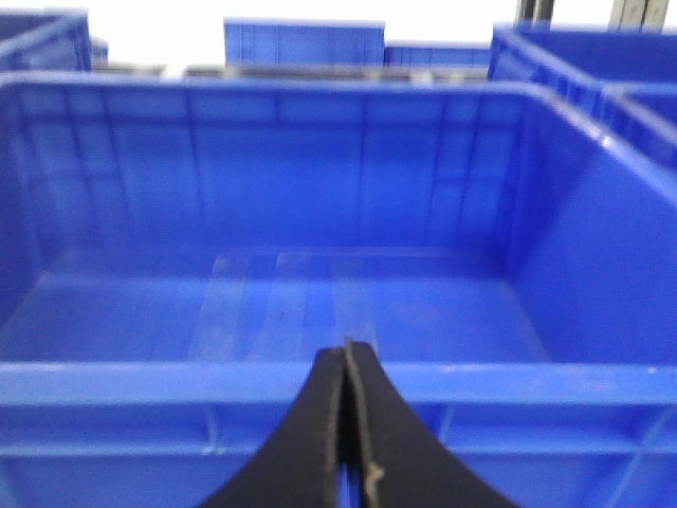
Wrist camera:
Between the spot at (353, 417) and the spot at (86, 387), the one that comes first in depth is the spot at (353, 417).
The camera is separated from the spot at (373, 429) by 7.9 centimetres.
The 3D distance between the spot at (373, 429) and the spot at (86, 387) comes to 9.8 centimetres.
The camera sees the spot at (559, 291) at a depth of 37.1 centimetres.
The camera's distance to the spot at (275, 222) comes out to 46.9 centimetres.
The z-distance from the camera to the spot at (361, 314) is 41.8 centimetres.
The spot at (575, 467) has a depth from the camera of 16.9 centimetres.
